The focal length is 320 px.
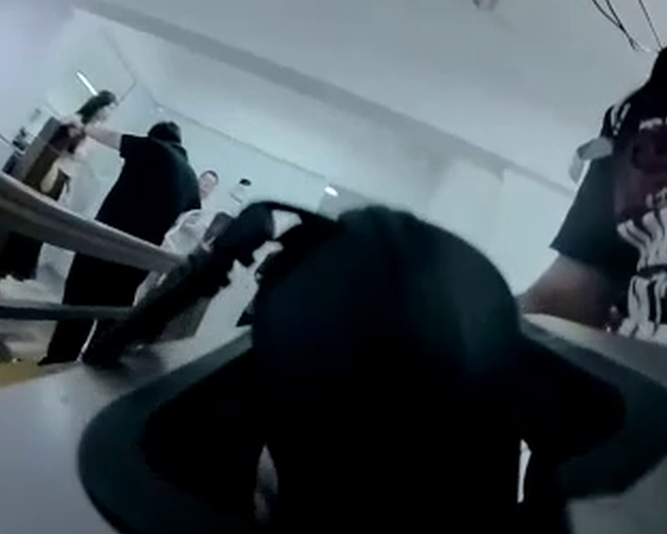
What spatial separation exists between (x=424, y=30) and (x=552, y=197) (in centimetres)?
140.3

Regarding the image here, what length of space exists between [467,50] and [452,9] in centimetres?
34.2

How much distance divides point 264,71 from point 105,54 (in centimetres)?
233.8

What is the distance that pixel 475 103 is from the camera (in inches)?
64.95

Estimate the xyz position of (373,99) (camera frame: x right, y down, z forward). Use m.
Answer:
(0.207, -0.942, 1.644)

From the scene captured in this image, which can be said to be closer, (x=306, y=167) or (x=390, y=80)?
(x=390, y=80)

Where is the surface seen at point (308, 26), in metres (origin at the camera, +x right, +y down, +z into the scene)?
(-0.213, -1.497, 1.681)

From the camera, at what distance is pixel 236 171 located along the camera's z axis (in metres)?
3.638

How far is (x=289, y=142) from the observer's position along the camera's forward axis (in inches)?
144.89

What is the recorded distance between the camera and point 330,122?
360.3 cm

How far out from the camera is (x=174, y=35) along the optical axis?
69.08 inches

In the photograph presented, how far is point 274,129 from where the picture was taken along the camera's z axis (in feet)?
12.075

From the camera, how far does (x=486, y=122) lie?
1639 mm

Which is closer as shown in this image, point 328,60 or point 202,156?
point 328,60

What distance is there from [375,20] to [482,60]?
0.786m

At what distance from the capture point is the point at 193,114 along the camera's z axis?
3764mm
